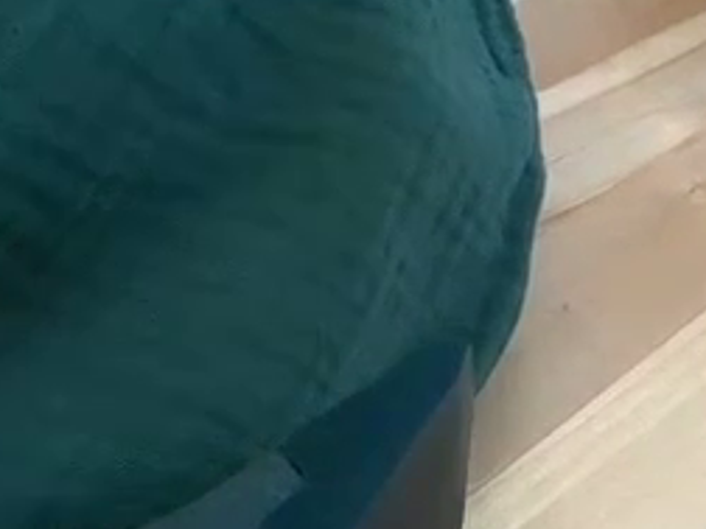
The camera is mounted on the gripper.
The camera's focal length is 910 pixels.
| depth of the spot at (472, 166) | 6.7 in |
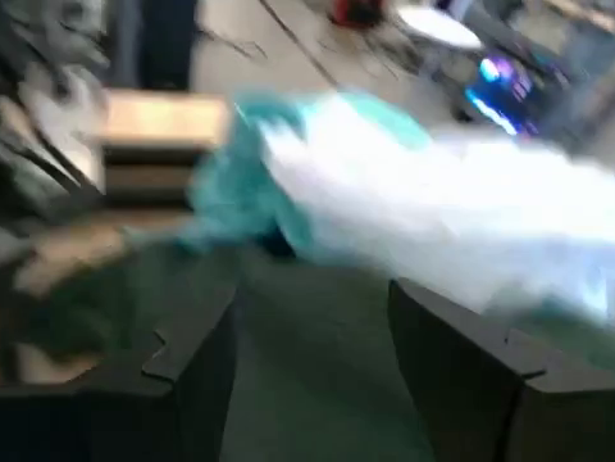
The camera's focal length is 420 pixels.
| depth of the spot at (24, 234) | 7.3 in |
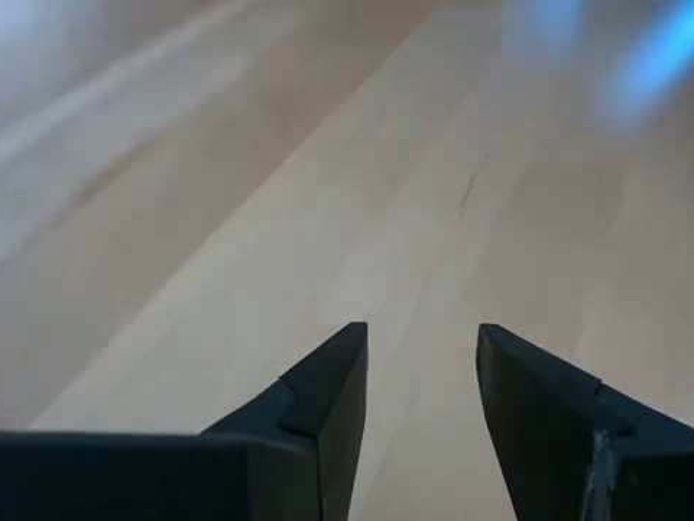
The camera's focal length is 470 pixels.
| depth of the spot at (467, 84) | 10.2 in |
